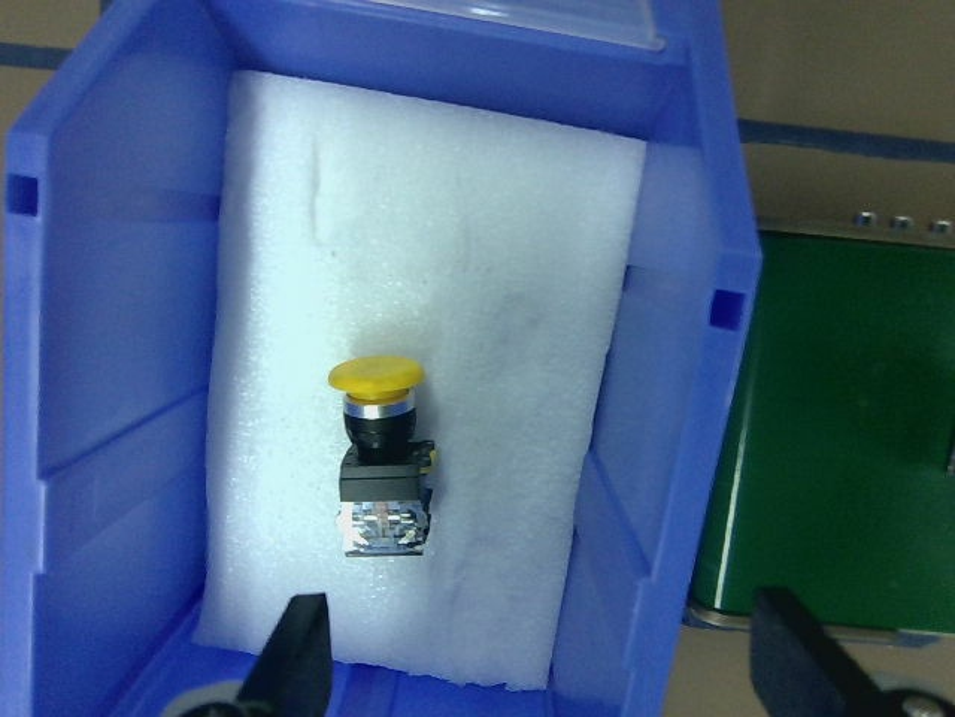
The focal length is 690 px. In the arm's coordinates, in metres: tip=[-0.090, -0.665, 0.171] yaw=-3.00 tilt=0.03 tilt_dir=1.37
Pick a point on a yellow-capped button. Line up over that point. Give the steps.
Yellow-capped button: at (369, 377)
Where the gripper would land: (515, 445)
Gap right in the picture ≈ -0.057 m
Gap up in the picture ≈ 0.037 m
Picture right, in the arm's axes = (cos(yaw), sin(yaw)) = (cos(-3.00), sin(-3.00)) = (-0.990, -0.141)
Picture up, in the arm's axes = (-sin(yaw), cos(yaw)) = (0.141, -0.990)
Move = gap right × picture right + gap up × picture up = -0.057 × (-0.990, -0.141) + 0.037 × (0.141, -0.990) = (0.062, -0.029) m
Target = tip + move = (-0.090, -0.665) + (0.062, -0.029) = (-0.028, -0.694) m
Distance to move = √(0.062² + (-0.029)²) = 0.068 m
Lined up already (within 0.02 m)? 0.068 ≥ 0.02, so no
